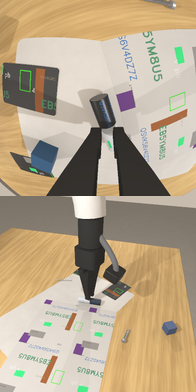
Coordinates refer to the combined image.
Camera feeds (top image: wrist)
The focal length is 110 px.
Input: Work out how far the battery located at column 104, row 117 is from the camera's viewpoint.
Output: 10.0 centimeters
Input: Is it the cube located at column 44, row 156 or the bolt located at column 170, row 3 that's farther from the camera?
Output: the cube
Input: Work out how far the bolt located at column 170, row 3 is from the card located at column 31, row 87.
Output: 18.4 centimeters
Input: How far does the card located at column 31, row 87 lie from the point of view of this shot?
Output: 11.0 centimeters
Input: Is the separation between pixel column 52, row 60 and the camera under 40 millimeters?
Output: nope
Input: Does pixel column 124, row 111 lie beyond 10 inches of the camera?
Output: nope
